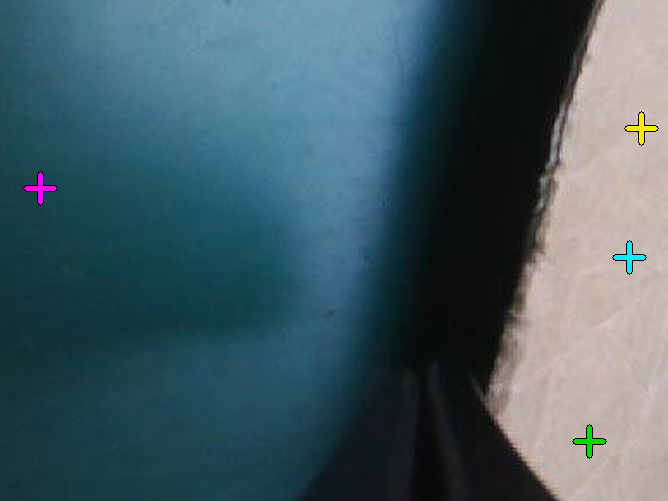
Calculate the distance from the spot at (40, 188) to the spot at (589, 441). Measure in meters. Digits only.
0.124
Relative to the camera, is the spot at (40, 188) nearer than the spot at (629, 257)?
Yes.
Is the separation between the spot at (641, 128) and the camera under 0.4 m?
Yes.
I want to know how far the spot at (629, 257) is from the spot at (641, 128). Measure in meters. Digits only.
0.027
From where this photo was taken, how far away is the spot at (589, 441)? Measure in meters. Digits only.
0.184
